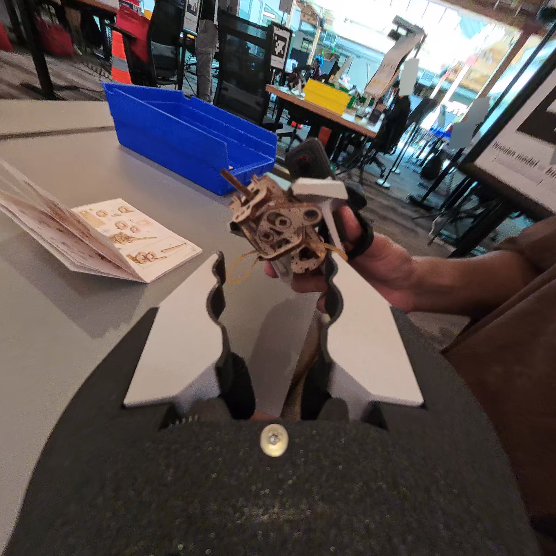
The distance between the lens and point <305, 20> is 189.3 inches.
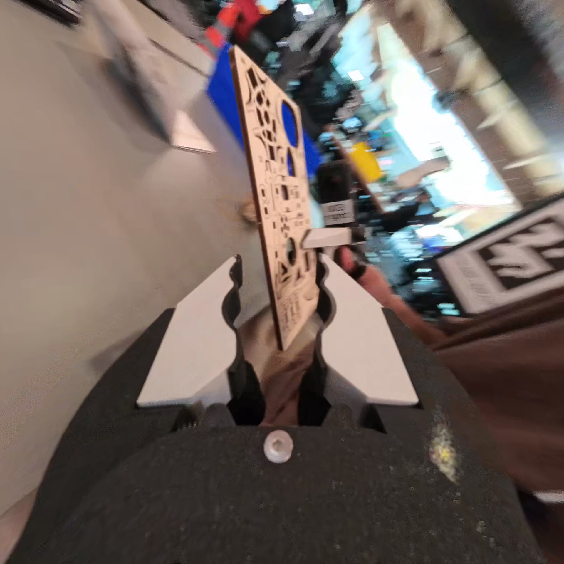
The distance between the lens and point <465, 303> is 20.5 inches.
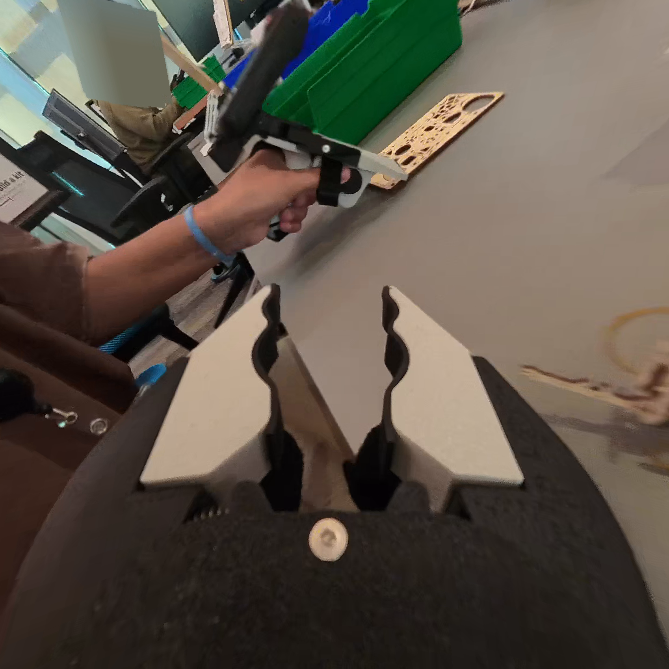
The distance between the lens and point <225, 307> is 63.0 inches.
